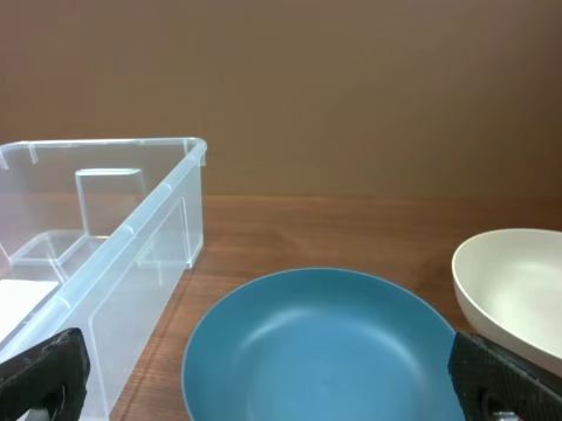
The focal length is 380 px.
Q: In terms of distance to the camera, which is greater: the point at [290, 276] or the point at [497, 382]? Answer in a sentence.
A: Out of the point at [290, 276] and the point at [497, 382], the one further from the camera is the point at [290, 276].
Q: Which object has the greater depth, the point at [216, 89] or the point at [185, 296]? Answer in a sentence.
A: Comparing how far the point at [216, 89] and the point at [185, 296] are from the camera, the farther is the point at [216, 89].
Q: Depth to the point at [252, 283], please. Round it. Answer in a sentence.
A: The distance from the camera to the point at [252, 283] comes out to 13 in.
